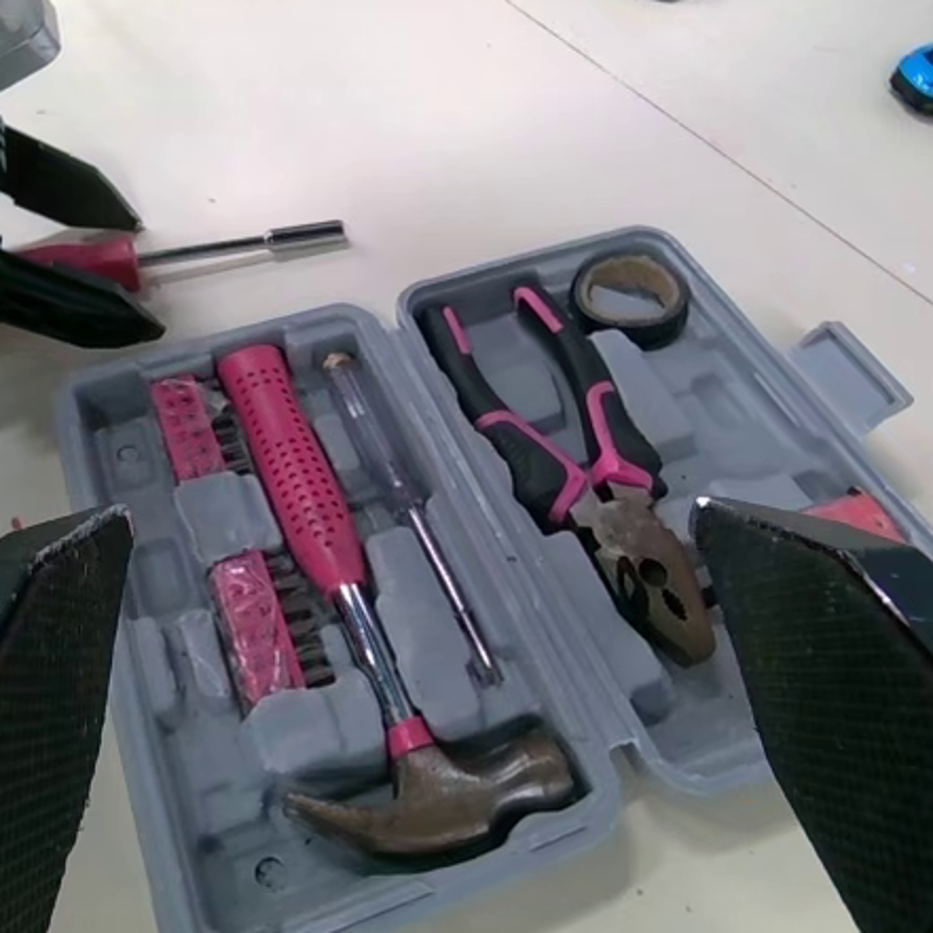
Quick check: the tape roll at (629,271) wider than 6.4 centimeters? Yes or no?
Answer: No.
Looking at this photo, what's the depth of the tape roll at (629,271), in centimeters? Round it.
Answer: 32 centimeters.
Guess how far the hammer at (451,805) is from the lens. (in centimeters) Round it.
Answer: 21 centimeters.
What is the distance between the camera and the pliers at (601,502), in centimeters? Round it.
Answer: 26 centimeters.
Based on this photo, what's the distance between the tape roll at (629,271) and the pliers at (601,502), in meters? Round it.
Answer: 0.11 meters.
